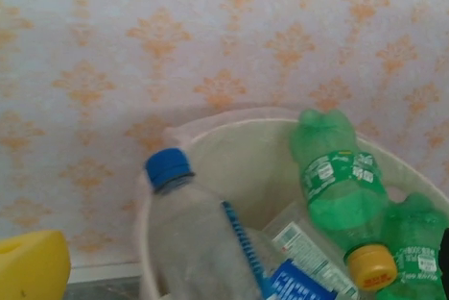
If a robot planned a grasp for the green bottle at (347,201) assuming it was the size of the yellow cap at (372,270), would it overestimate or underestimate the object's width?
underestimate
Which side of the photo, top or bottom, should a crop start from so that the green bottle at (347,201) disappears before the yellow cap at (372,270)?
top
